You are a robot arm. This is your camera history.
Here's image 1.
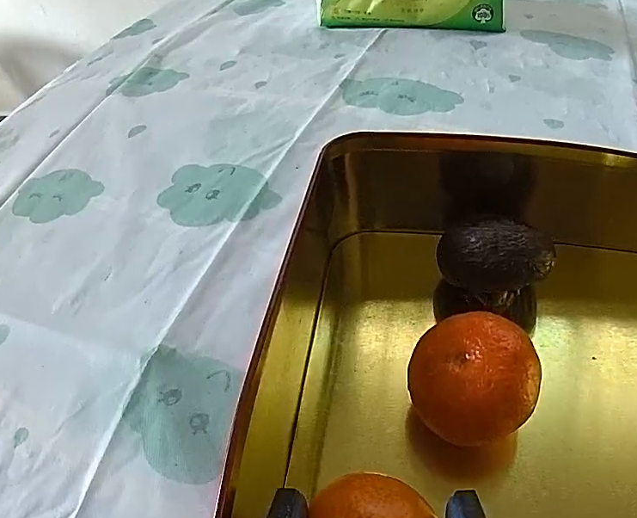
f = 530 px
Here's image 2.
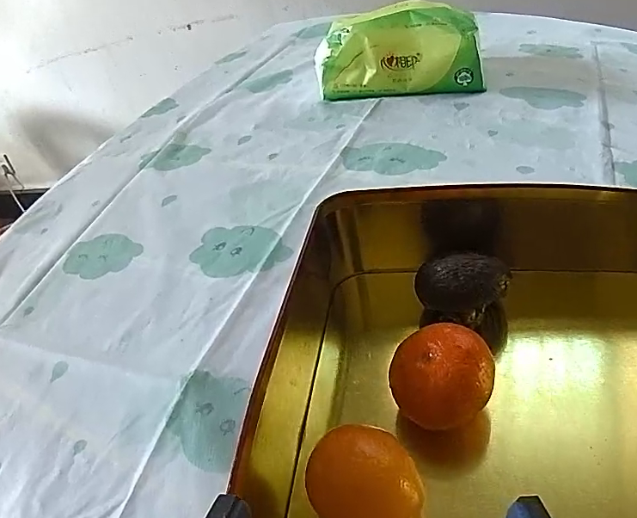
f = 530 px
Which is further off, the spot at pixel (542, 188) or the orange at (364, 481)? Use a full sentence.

Given the spot at pixel (542, 188) and the orange at (364, 481), the farther one from the lens is the spot at pixel (542, 188).

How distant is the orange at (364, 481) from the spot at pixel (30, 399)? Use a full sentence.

Measured point to point, the spot at pixel (30, 399) and the orange at (364, 481) are 198 millimeters apart.

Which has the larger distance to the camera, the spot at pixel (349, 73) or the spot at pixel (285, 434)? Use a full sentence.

For the spot at pixel (349, 73) versus the spot at pixel (285, 434), the deeper object is the spot at pixel (349, 73).

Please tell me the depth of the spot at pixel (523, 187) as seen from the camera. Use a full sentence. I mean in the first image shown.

The spot at pixel (523, 187) sits 181 millimeters from the camera.

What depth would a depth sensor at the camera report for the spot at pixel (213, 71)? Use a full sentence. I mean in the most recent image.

Relative to the camera, the spot at pixel (213, 71) sits at a depth of 599 millimeters.

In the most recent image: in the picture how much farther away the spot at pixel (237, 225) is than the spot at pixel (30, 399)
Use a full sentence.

The camera's distance to the spot at pixel (237, 225) is greater than its distance to the spot at pixel (30, 399) by 73 millimeters.

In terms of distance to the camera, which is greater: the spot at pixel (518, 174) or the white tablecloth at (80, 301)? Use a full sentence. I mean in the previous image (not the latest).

Of the pair the spot at pixel (518, 174) and the white tablecloth at (80, 301), the one farther out is the white tablecloth at (80, 301).

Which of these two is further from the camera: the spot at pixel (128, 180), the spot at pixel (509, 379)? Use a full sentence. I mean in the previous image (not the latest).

From the camera's viewpoint, the farther of the spot at pixel (128, 180) and the spot at pixel (509, 379) is the spot at pixel (128, 180).

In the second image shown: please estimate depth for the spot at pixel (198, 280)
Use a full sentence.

The distance between the lens and the spot at pixel (198, 280) is 287 millimeters.

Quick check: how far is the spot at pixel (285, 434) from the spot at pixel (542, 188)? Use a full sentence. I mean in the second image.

A straight line from the spot at pixel (285, 434) to the spot at pixel (542, 188) would be 143 millimeters long.

